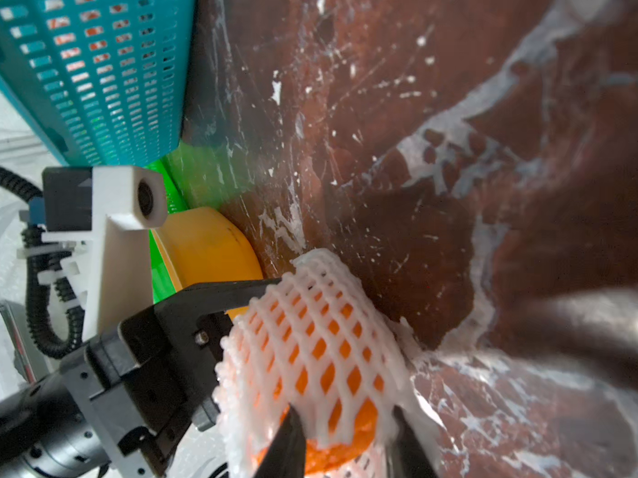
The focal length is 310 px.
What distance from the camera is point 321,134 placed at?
0.444 ft

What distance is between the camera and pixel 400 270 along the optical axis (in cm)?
12.2

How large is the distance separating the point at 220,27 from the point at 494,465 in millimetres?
244

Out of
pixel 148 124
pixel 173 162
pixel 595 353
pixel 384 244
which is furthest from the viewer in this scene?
pixel 173 162

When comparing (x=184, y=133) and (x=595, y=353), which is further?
(x=184, y=133)

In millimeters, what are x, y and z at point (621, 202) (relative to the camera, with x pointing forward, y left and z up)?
(57, -61, 7)

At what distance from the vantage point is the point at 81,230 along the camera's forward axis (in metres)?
0.163

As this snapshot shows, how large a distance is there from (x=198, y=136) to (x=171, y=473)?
0.766 meters

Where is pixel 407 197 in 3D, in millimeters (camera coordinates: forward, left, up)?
(105, -31, 14)

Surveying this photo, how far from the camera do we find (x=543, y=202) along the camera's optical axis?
69mm

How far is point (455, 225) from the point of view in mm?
92

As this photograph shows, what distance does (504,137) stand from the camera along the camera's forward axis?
0.235ft

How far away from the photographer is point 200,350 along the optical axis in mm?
163

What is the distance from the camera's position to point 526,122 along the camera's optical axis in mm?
67

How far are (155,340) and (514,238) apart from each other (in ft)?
0.514

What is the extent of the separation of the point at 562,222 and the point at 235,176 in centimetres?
23.5

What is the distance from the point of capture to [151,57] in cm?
21.3

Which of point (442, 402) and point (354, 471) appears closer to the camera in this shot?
point (354, 471)

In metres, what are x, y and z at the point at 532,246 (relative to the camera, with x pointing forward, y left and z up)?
(0.074, -0.055, -0.002)

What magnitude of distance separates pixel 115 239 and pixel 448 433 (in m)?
0.186

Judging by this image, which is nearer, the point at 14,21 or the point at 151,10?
the point at 14,21

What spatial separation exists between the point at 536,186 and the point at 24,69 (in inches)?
8.83

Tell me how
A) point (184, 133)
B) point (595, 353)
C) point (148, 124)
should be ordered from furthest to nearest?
point (184, 133) → point (148, 124) → point (595, 353)
